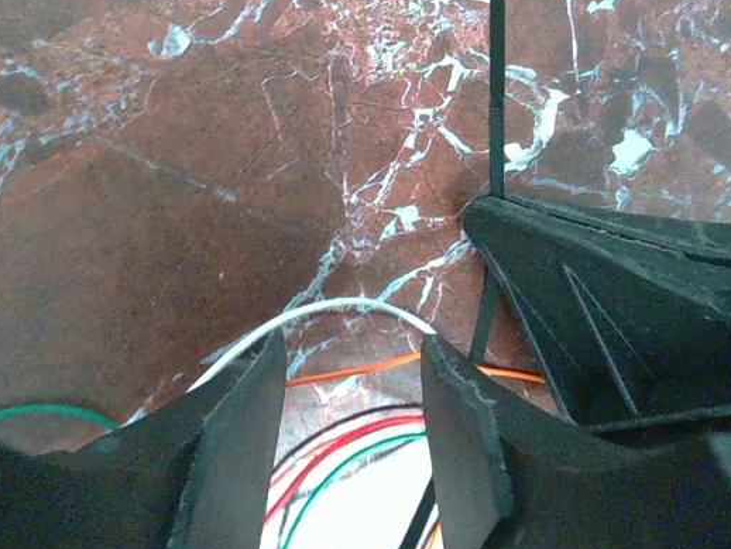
Question: depth of the surface at (261, 11)
(Unit: cm) Reply in plain English.
Answer: Somewhere near 16.3 centimetres.

Question: depth of the surface at (381, 388)
(Unit: cm) Reply in plain English.
Answer: Somewhere near 18.1 centimetres.

Question: depth of the surface at (141, 450)
(Unit: cm) Reply in plain English.
Answer: Somewhere near 7.1 centimetres.

